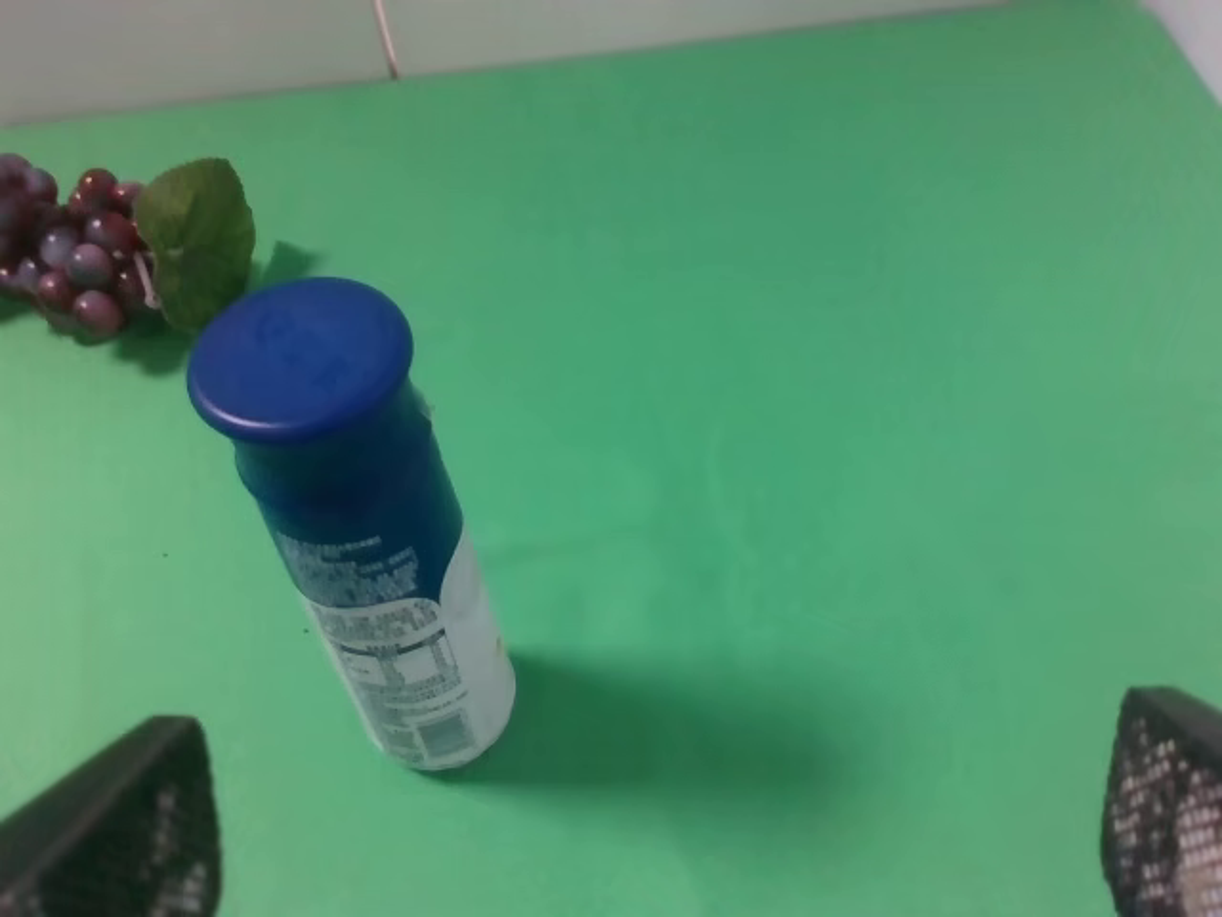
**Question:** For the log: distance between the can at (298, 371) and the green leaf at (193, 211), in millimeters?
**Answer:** 267 mm

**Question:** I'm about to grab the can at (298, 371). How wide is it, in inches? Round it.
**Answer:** 2 in

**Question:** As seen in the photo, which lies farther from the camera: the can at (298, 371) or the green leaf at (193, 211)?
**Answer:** The green leaf

